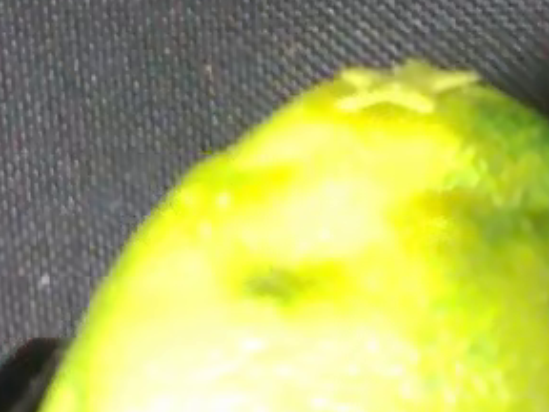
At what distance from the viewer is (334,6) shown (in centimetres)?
18.9

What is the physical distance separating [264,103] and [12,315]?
0.057 m

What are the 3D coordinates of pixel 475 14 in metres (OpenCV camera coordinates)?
(0.033, -0.032, 0.188)

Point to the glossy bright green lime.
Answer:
[391, 355]

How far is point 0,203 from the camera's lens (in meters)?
0.201

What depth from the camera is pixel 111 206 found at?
20.0cm

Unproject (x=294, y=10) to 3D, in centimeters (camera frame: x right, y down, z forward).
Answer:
(0.3, -3.2, 19.0)

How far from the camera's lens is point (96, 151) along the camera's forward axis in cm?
19.7

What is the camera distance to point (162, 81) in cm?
19.4

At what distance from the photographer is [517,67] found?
0.624ft

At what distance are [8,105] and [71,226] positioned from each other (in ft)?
0.075

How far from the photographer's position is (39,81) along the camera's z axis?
7.67 inches

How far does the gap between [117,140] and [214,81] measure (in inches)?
0.76

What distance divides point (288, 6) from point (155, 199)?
1.57 inches

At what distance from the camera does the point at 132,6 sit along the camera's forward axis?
0.191m
